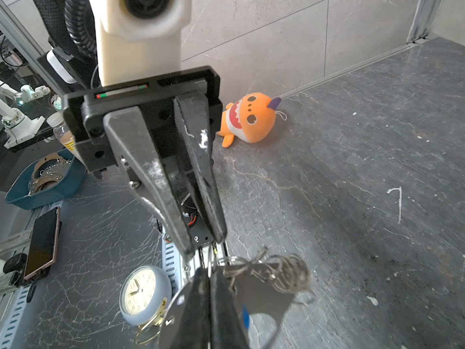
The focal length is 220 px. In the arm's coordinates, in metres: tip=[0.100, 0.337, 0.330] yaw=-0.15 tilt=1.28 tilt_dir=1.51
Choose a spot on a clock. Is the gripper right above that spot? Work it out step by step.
Clock: at (143, 294)
Going straight down, the gripper lands: below the picture
Error right in the picture ≈ -0.199 m
Error up in the picture ≈ 0.079 m
Picture right, in the arm's axes = (cos(yaw), sin(yaw)) = (cos(-0.15), sin(-0.15)) = (0.989, -0.149)
Picture up, in the arm's axes = (-sin(yaw), cos(yaw)) = (0.149, 0.989)
Move = error right × picture right + error up × picture up = -0.199 × (0.989, -0.149) + 0.079 × (0.149, 0.989) = (-0.185, 0.108) m
Target = tip + move = (0.100, 0.337) + (-0.185, 0.108) = (-0.085, 0.445) m
Distance to move = √((-0.185)² + 0.108²) = 0.214 m
Lined up (within 0.02 m)? 0.214 ≥ 0.02, so no
